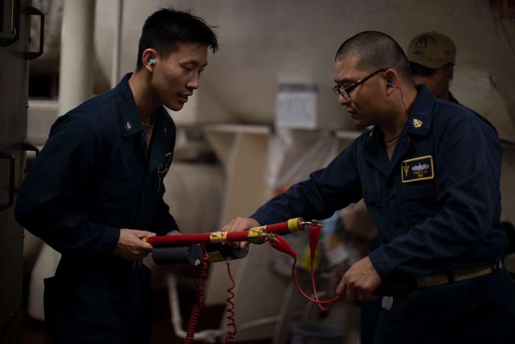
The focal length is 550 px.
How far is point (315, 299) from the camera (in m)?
1.59
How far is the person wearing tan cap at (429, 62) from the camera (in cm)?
243.9
